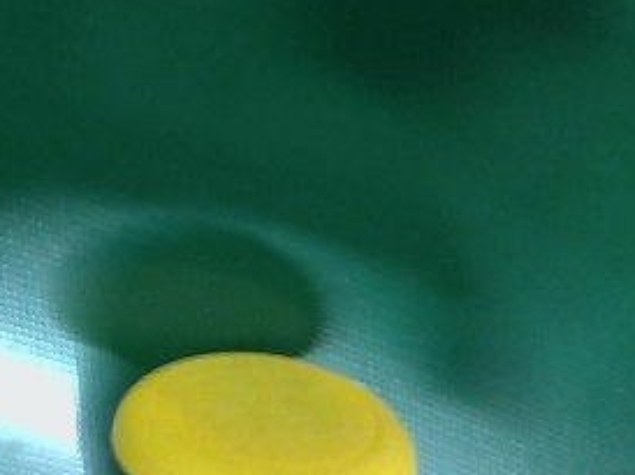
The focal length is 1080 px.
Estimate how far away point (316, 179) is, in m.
0.150
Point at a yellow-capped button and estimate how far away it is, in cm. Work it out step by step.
Location: (260, 446)
Edge pixels: (114, 444), (411, 444)
Apparent size = 411 - 114 = 297 px
True size ≈ 4.1 cm
Distance from the camera = focal length × true size / apparent size = 1080 × 4.1 / 297 = 14.9 cm
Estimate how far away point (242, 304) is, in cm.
15.2
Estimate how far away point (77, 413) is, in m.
0.150
